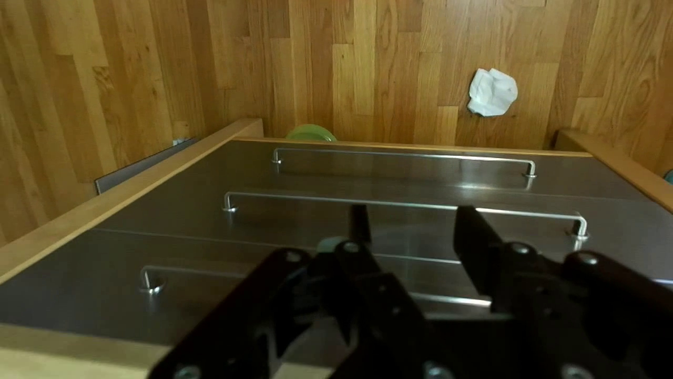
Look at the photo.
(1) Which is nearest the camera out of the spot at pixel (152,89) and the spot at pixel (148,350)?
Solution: the spot at pixel (148,350)
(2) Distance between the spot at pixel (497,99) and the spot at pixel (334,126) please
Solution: 43.1 cm
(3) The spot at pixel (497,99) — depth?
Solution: 97.7 cm
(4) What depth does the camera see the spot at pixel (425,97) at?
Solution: 102.0 cm
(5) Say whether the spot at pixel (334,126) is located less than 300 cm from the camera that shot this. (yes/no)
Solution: yes
